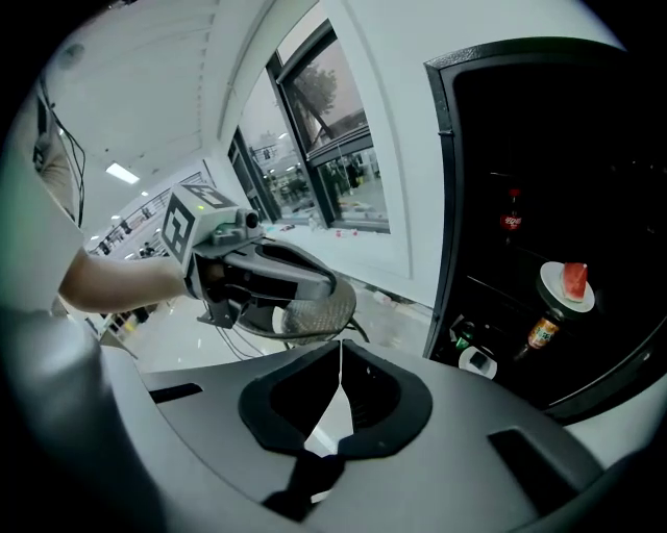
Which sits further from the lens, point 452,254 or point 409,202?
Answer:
point 409,202
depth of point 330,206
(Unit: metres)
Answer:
approx. 1.506 m
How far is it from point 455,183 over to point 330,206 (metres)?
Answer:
approx. 1.432 m
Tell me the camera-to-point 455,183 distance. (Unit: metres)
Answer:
approx. 0.184 m
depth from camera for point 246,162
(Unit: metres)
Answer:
approx. 2.061 m
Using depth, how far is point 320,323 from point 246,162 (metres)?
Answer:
approx. 2.797 m
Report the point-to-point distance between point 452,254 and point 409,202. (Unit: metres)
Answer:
approx. 0.452 m
